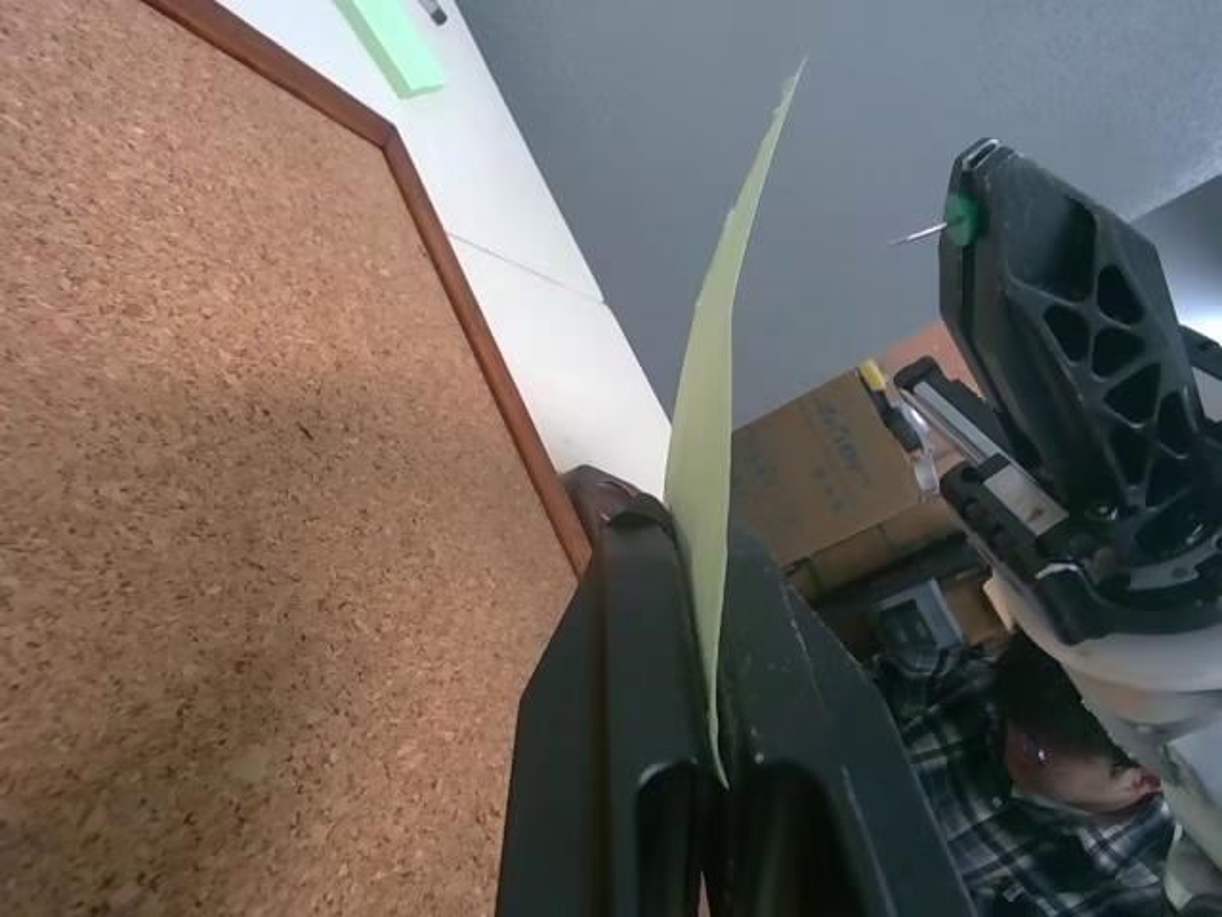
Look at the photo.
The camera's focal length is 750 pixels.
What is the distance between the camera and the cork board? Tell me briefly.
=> Relative to the camera, the cork board sits at a depth of 138 millimeters.
